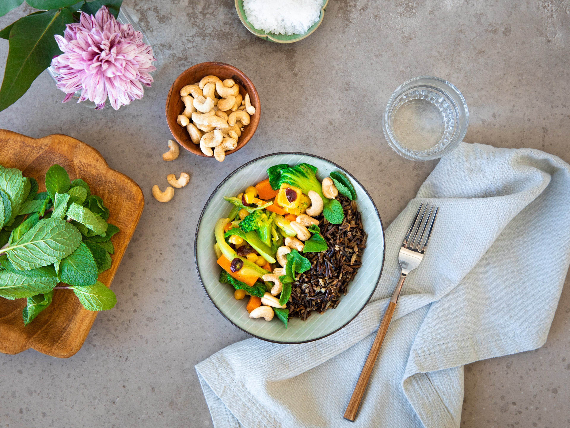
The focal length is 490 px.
The distance from the camera to pixel (103, 142) is 18.4 inches.
Straight-line distance, the glass of water @ (426, 118) to the fork @ (407, 266): 5.6 inches.
Looking through the camera, pixel (455, 352) is about 17.8 inches away.
The distance between the lens and the ceramic bowl of food @ (357, 272) is 16.9 inches.
Pixel (420, 364) has a depth from the camera of 17.6 inches.
From the lens, the fork is about 17.8 inches away.
